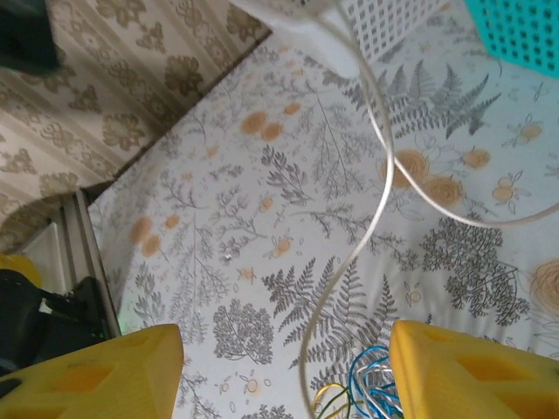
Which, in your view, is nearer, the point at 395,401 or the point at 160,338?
the point at 160,338

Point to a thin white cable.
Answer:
[389,178]

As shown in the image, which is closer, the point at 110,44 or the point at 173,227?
the point at 173,227

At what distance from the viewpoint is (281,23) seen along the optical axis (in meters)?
0.324

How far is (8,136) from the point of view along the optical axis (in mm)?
493

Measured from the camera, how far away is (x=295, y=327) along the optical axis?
276mm

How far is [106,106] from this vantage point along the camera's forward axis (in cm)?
54.1

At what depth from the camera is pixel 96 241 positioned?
18.81 inches

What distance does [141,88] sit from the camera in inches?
21.86

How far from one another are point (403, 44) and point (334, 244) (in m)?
0.255

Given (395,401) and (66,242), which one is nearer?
(395,401)

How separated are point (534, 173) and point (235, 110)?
1.177 feet

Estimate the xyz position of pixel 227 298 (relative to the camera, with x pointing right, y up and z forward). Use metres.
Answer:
(-0.051, -0.085, 0.322)

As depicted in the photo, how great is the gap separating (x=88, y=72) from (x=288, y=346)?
1.605ft

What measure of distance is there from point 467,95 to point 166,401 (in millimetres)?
339

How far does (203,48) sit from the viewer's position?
0.573m

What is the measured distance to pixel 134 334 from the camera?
0.083m

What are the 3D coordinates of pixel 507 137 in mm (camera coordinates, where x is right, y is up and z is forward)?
(183, 58, 273)
